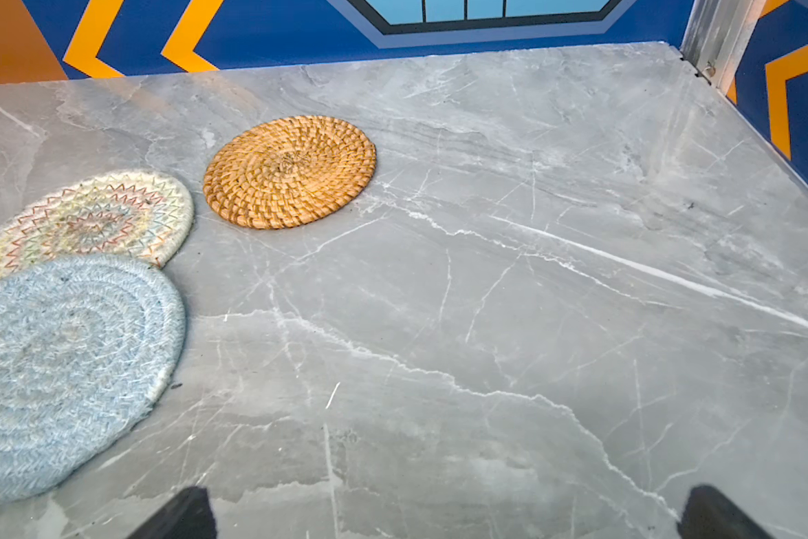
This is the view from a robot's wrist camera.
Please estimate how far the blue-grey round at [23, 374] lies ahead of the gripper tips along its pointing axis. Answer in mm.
93 mm
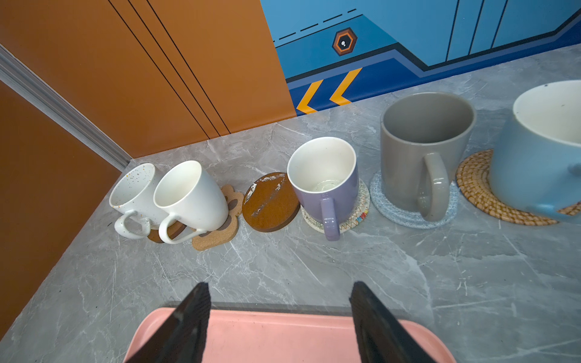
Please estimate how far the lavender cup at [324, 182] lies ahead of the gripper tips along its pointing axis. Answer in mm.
227 mm
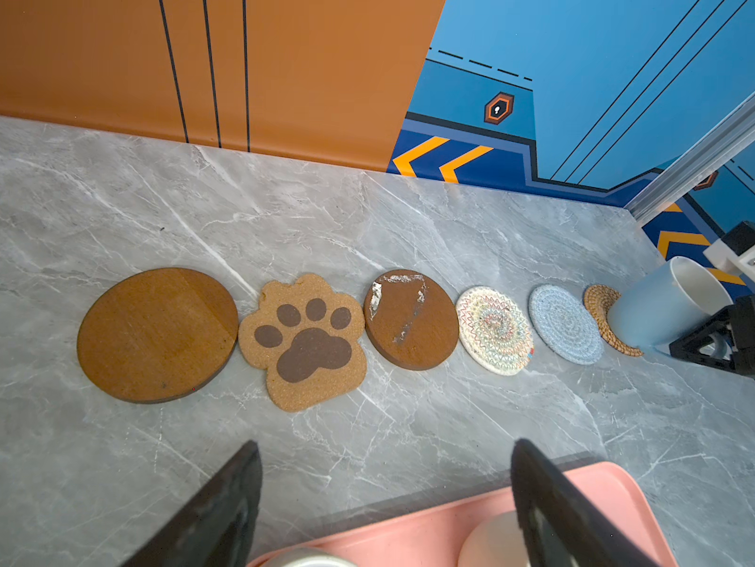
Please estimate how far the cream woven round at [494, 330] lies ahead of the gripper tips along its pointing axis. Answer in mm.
246 mm
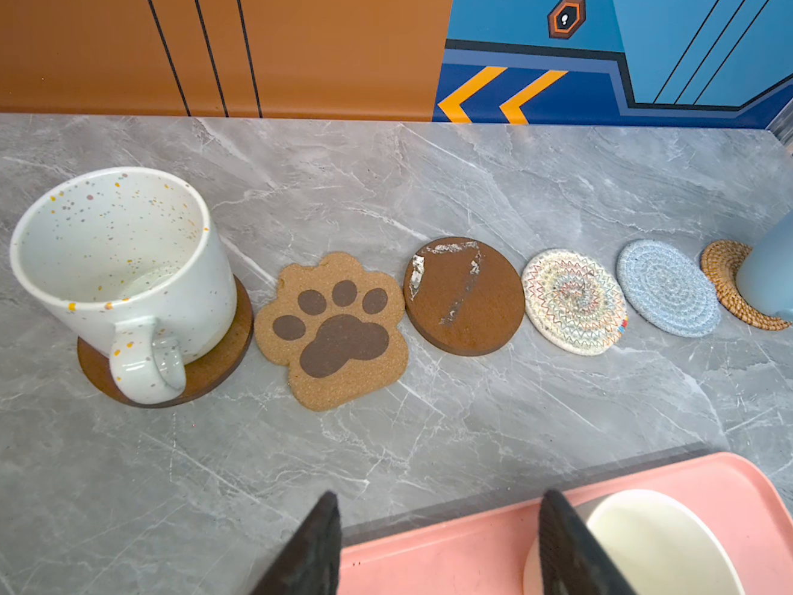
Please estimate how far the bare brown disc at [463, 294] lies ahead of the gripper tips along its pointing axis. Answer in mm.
250 mm
